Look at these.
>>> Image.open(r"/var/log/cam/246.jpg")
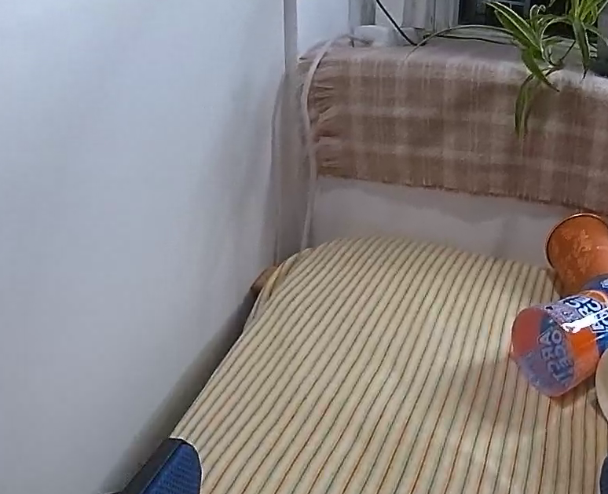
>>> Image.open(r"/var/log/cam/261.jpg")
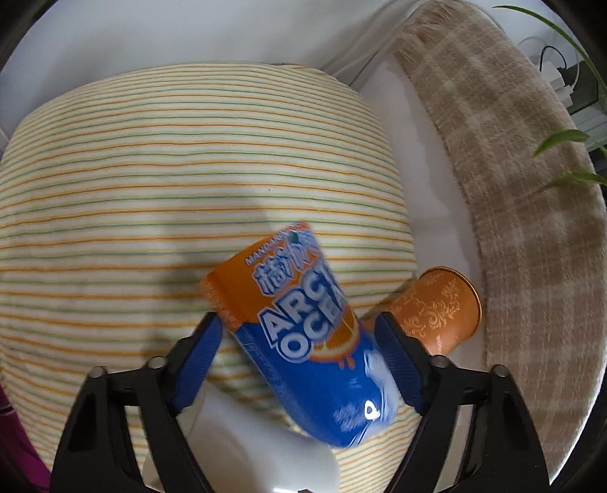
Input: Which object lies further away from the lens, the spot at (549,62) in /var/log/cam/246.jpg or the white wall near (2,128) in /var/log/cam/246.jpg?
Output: spot at (549,62) in /var/log/cam/246.jpg
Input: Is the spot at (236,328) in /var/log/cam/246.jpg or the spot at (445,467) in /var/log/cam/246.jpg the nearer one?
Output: spot at (445,467) in /var/log/cam/246.jpg
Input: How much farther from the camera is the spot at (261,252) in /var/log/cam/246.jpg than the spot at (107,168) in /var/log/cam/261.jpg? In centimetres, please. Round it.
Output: 40
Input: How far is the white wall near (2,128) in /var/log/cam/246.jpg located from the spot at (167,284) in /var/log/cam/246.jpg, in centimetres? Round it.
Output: 19
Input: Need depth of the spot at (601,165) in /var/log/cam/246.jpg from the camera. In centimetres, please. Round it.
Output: 40
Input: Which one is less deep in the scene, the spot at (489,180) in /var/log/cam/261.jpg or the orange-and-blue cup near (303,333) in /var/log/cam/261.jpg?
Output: orange-and-blue cup near (303,333) in /var/log/cam/261.jpg
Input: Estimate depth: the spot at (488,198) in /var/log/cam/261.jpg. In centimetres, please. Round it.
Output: 14
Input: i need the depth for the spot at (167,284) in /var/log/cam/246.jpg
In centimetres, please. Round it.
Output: 38
